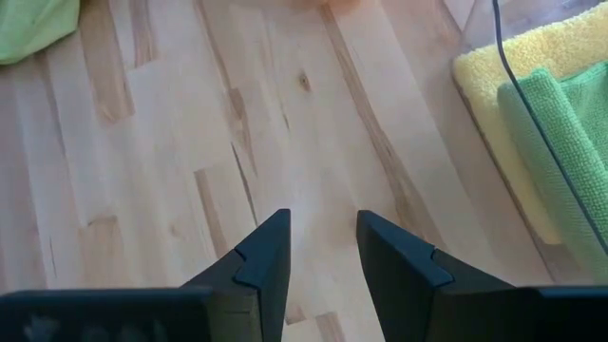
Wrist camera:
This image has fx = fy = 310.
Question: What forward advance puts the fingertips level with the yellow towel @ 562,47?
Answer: approximately 15.4 cm

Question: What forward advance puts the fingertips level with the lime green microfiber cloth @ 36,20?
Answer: approximately 25.7 cm

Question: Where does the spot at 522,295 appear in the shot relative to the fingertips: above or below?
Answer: below

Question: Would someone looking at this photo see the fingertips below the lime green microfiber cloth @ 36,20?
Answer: yes

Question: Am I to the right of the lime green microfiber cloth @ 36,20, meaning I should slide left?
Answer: yes

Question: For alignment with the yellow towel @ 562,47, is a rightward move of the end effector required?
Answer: yes

